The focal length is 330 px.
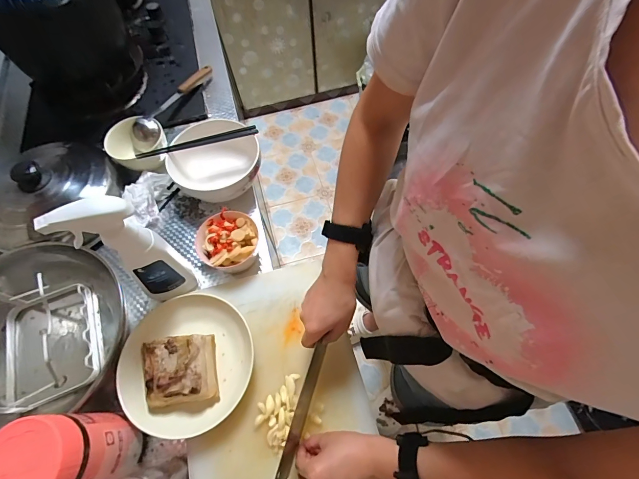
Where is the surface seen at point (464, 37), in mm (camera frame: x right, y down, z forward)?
(84, -117, 193)

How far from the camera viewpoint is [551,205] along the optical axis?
0.18 metres

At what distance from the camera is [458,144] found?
0.695ft

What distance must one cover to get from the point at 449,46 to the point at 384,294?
0.830ft

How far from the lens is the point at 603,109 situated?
138mm

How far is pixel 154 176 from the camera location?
69.0 centimetres

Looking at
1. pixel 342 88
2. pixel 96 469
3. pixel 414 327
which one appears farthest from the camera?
pixel 342 88

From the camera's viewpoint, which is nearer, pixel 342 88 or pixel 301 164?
pixel 301 164

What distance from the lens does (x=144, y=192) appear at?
26.39 inches

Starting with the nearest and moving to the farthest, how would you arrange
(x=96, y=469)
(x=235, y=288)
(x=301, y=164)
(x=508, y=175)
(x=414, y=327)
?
(x=508, y=175)
(x=414, y=327)
(x=96, y=469)
(x=235, y=288)
(x=301, y=164)

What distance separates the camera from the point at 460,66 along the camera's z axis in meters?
0.20

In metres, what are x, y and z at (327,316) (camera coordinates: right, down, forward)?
(0.011, 0.101, 0.434)

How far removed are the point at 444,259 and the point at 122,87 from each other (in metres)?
0.88

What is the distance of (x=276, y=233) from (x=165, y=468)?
44.87 inches

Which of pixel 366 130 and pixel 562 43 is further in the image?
pixel 366 130

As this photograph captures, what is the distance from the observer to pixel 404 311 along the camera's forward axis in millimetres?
361

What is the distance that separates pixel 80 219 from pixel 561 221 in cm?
45.0

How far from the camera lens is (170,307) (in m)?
0.55

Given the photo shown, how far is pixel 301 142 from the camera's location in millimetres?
1855

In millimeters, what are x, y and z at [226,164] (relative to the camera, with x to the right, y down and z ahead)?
(-203, -165, 730)

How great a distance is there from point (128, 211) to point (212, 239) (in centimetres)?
18.6

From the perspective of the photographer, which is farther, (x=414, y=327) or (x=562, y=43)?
(x=414, y=327)

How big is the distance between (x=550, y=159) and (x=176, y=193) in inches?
27.17
